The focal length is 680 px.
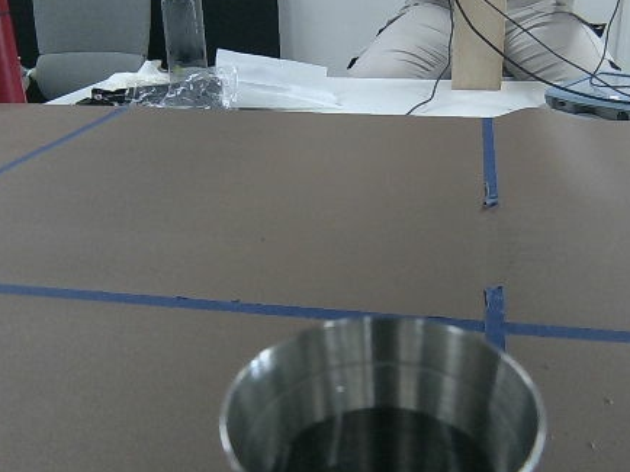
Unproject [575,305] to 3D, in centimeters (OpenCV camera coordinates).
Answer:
(13.5, 3.6, 34.4)

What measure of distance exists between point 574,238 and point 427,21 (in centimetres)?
121.7

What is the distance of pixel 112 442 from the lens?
0.27m

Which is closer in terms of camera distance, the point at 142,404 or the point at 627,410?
the point at 627,410

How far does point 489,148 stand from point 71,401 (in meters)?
0.41

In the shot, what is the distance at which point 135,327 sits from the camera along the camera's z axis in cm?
34.7

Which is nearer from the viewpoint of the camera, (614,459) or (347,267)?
(614,459)

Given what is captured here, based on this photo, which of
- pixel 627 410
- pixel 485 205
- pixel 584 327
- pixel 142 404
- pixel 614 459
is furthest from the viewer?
pixel 485 205

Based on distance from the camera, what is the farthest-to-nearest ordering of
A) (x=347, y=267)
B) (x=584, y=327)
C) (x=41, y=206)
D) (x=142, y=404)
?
(x=41, y=206)
(x=347, y=267)
(x=584, y=327)
(x=142, y=404)

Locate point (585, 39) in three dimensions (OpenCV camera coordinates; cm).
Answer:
(59.5, -43.1, 143.1)

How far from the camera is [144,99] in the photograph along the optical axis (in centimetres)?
102.1

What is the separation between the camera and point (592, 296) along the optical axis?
0.35 meters

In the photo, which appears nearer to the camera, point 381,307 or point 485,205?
point 381,307

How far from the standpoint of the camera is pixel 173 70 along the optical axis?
1.21 m

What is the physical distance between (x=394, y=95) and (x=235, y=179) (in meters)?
0.76

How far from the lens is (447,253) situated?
0.40 metres

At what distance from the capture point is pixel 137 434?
274 millimetres

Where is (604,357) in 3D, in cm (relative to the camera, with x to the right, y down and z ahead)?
(13.1, 5.5, 30.2)

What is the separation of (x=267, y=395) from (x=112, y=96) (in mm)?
993

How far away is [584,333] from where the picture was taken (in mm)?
321

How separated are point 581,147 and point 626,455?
15.25 inches

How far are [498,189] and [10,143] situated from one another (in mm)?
458

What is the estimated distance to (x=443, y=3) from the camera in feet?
5.19
